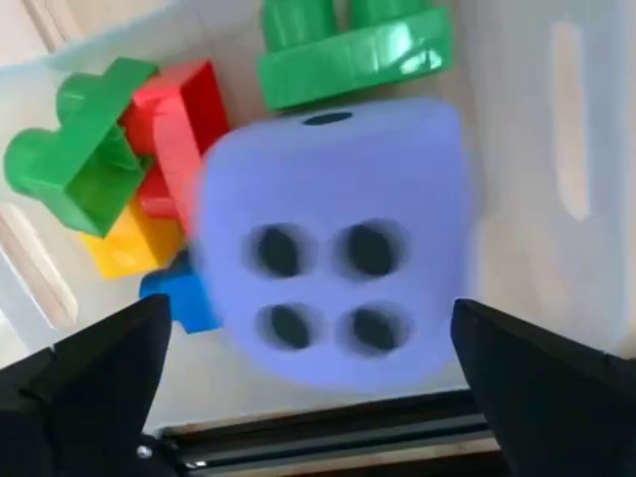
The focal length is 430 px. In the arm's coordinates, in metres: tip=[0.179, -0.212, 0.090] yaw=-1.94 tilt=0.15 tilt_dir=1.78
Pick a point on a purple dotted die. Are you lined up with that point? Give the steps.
Purple dotted die: at (334, 207)
Going straight down, the gripper lands at: (316, 283)
Error right in the picture: about 0.003 m
Error up in the picture: about 0.023 m
Picture right, in the arm's axes = (cos(yaw), sin(yaw)) = (cos(-1.94), sin(-1.94)) = (-0.361, -0.933)
Picture up, in the arm's axes = (-sin(yaw), cos(yaw)) = (0.933, -0.361)
Move = error right * picture right + error up * picture up = 0.003 * (-0.361, -0.933) + 0.023 * (0.933, -0.361) = (0.020, -0.011) m
Target = tip + move = (0.179, -0.212) + (0.020, -0.011) = (0.199, -0.223) m
Length of the move = sqrt(0.020^2 + (-0.011)^2) = 0.023 m
Lined up (within 0.02 m)? 0.023 >= 0.02, so no
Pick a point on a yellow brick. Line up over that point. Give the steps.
Yellow brick: at (141, 245)
Going straight down, the gripper lands at: (316, 283)
Error right in the picture: about -0.069 m
Error up in the picture: about -0.011 m (as if seen from straight overhead; perspective puts the point's pixel above the landing spot)
Picture right, in the arm's axes = (cos(yaw), sin(yaw)) = (cos(-1.94), sin(-1.94)) = (-0.361, -0.933)
Picture up, in the arm's axes = (-sin(yaw), cos(yaw)) = (0.933, -0.361)
Move = error right * picture right + error up * picture up = -0.069 * (-0.361, -0.933) + (-0.011) * (0.933, -0.361) = (0.015, 0.068) m
Target = tip + move = (0.179, -0.212) + (0.015, 0.068) = (0.194, -0.144) m
Length of the move = sqrt(0.015^2 + 0.068^2) = 0.070 m
Lined up to begin with (within 0.02 m)? 0.070 >= 0.02, so no
